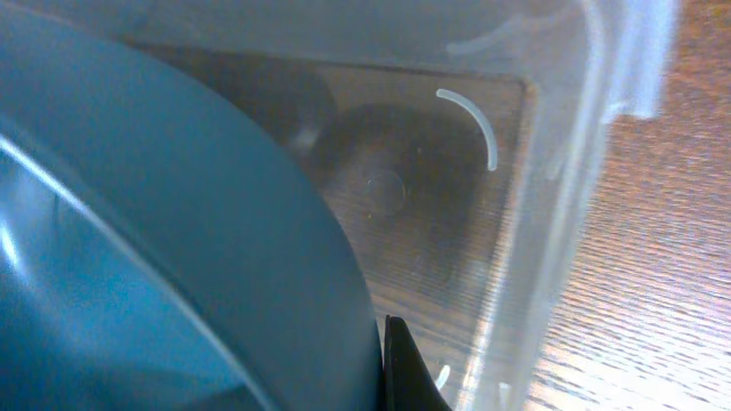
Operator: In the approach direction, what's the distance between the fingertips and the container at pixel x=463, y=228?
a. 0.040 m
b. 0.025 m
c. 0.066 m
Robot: c. 0.066 m
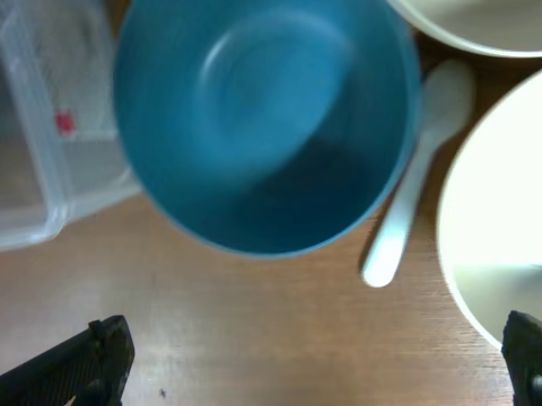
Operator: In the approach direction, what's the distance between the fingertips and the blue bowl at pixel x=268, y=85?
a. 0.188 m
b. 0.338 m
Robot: a. 0.188 m
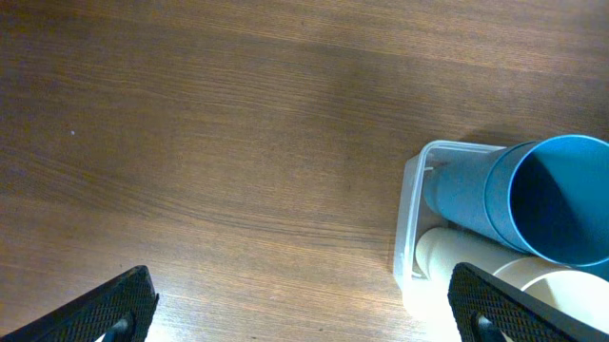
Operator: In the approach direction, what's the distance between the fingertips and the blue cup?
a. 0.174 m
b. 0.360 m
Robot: a. 0.174 m
